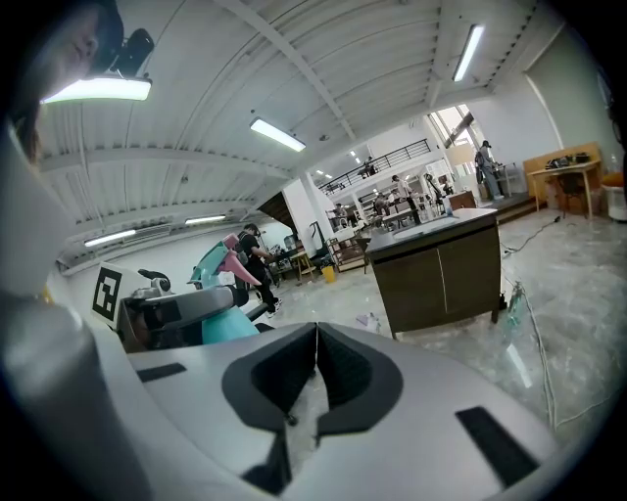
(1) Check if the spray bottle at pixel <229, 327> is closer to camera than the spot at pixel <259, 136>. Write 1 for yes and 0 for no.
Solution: 1
